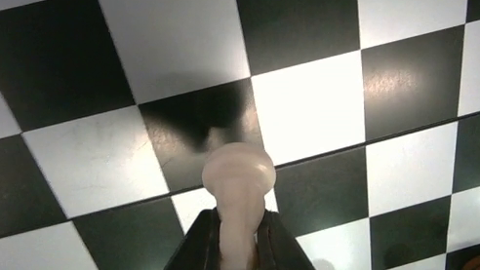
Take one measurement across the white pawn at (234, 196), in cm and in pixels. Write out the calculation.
Actual span ~ 2.9 cm
Endpoints: (220, 260), (246, 144)
Apparent span = sqrt((246 - 220)**2 + (260 - 144)**2) = 119 px
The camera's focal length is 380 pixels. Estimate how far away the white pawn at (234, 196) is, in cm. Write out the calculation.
Depth = focal length * actual span / apparent span = 380 * 2.9 / 119 = 9.3 cm
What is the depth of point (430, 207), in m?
0.138
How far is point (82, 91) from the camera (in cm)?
9.8
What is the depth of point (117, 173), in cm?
11.1
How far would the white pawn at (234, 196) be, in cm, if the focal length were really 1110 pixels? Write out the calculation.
Depth = focal length * actual span / apparent span = 1110 * 2.9 / 119 = 27.1 cm
